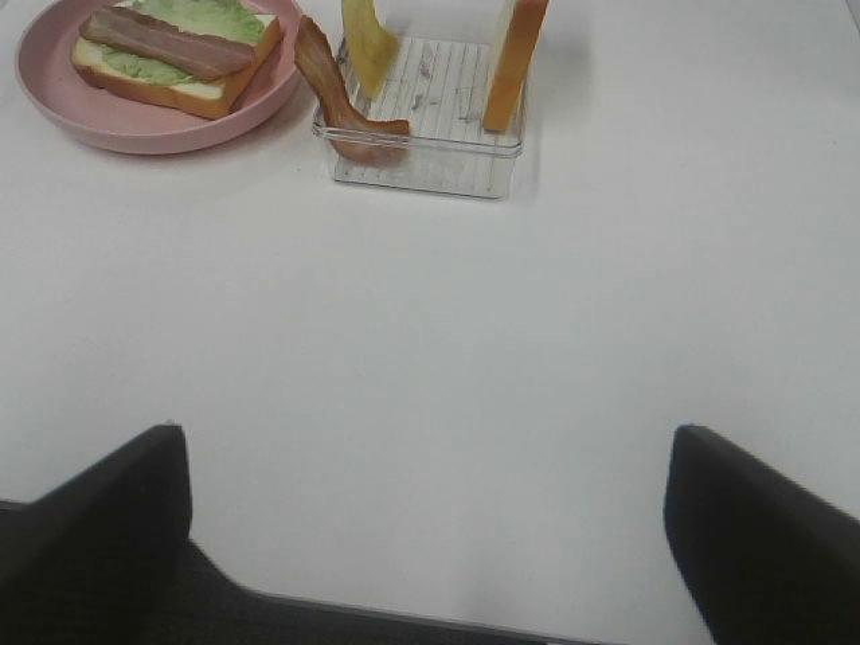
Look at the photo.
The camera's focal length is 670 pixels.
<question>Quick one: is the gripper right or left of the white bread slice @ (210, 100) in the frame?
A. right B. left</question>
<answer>A</answer>
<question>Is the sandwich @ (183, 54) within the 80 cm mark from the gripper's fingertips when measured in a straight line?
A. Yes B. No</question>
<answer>A</answer>
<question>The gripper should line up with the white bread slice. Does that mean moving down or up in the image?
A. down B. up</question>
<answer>B</answer>
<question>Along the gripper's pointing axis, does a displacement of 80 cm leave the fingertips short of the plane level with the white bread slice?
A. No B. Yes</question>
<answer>A</answer>
